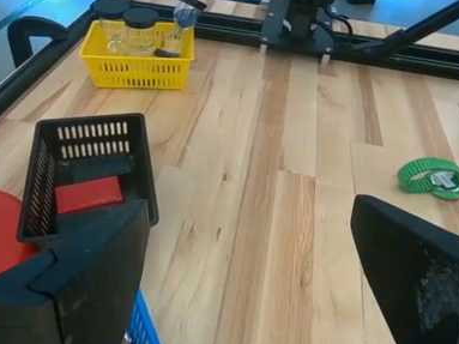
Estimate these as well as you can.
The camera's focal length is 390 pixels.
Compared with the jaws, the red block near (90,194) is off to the left.
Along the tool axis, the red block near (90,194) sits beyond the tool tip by 25 cm.
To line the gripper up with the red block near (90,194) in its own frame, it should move 14 cm left and 12 cm down.
